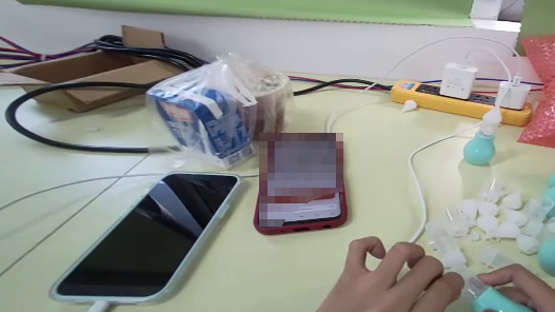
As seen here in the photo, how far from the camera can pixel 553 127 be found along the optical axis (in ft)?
1.112

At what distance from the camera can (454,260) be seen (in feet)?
0.813

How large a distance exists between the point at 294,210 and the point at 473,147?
21.4cm

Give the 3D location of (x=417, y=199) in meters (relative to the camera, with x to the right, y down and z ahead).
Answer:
(0.133, 0.060, 0.317)

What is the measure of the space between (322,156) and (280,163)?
4.7cm

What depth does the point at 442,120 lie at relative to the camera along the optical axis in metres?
0.445

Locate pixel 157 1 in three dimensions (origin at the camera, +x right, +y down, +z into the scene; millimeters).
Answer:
(-169, -315, 610)

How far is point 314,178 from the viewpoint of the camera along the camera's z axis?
0.386 meters

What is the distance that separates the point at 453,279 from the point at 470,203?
0.486ft

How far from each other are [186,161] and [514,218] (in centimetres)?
34.9

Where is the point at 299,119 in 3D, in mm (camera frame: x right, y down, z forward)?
(30, -67, 490)

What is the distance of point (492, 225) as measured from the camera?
0.874 feet

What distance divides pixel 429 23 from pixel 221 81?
13.84 inches

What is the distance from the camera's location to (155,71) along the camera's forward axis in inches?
22.17

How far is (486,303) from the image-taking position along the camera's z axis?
0.193m

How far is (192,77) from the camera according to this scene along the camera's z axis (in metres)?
0.369

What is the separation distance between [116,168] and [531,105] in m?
0.523

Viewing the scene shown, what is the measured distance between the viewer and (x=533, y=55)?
0.402 m
